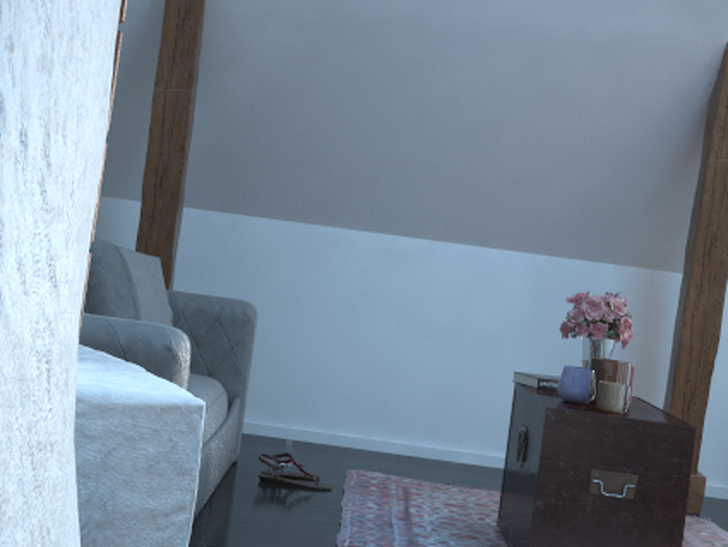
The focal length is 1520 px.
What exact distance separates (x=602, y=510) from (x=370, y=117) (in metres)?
2.50

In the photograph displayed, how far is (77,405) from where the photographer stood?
66.1 inches

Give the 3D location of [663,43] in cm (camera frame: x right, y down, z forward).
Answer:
(118, -91, 597)

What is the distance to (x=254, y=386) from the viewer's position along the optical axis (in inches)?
266

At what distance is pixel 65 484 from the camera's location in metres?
1.39

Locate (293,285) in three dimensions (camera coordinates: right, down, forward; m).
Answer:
(-0.31, 0.05, 6.74)

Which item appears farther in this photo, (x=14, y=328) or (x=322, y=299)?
(x=322, y=299)

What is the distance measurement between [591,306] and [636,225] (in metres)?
1.76

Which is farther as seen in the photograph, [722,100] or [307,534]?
[722,100]

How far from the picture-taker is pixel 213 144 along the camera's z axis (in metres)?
6.50

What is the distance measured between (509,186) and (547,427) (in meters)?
2.34

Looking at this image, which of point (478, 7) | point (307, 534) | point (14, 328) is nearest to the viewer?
point (14, 328)

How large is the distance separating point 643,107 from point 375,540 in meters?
2.45

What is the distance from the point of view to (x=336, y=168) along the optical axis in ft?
21.4

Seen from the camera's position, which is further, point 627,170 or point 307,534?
point 627,170

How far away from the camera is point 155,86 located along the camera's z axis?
6022 mm

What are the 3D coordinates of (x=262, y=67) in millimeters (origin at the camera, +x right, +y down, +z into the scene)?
(-417, -848, 6218)

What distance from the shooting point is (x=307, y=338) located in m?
6.75

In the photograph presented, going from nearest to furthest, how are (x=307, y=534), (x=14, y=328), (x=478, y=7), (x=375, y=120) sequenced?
1. (x=14, y=328)
2. (x=307, y=534)
3. (x=478, y=7)
4. (x=375, y=120)

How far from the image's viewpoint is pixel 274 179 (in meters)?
6.59

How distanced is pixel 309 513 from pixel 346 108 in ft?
6.59

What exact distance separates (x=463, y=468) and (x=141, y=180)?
1.87 meters

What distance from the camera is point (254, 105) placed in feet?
20.8
